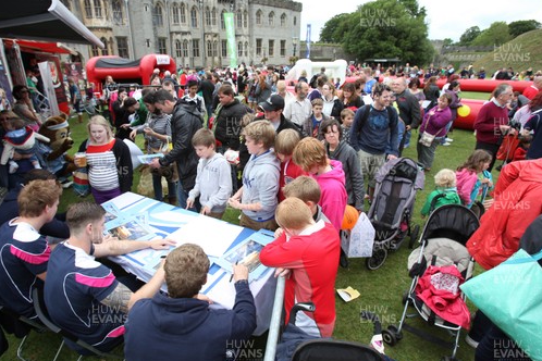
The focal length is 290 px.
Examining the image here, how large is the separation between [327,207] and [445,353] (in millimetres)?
1783

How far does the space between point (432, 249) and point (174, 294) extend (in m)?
2.80

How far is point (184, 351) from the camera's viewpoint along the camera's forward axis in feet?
4.54

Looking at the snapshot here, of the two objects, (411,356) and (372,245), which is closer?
(411,356)

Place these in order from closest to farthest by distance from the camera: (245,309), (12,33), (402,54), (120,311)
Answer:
(245,309)
(120,311)
(12,33)
(402,54)

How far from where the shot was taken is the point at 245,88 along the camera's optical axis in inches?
626

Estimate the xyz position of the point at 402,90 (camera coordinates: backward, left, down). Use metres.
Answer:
(-6.28, -2.76, -1.91)

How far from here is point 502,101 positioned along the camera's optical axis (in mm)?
5209

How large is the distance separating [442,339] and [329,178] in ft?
6.17

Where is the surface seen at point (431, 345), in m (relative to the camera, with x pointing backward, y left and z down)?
(-2.96, -1.56, 1.61)

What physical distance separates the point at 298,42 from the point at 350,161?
48481mm

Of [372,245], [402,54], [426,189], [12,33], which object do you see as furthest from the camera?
[402,54]

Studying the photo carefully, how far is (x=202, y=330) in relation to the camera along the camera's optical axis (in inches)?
56.1

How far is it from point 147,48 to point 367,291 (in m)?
34.5

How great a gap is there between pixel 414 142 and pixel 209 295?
9008 mm

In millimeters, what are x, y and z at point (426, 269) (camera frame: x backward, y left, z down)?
(-3025, -1552, 891)

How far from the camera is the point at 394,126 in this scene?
4.97 m

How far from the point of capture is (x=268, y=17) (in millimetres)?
41380

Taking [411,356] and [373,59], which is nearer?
[411,356]

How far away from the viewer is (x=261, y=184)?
288 cm

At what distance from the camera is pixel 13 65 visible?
8.06m

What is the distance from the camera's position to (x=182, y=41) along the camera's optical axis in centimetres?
3308

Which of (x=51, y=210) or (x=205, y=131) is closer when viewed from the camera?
(x=51, y=210)
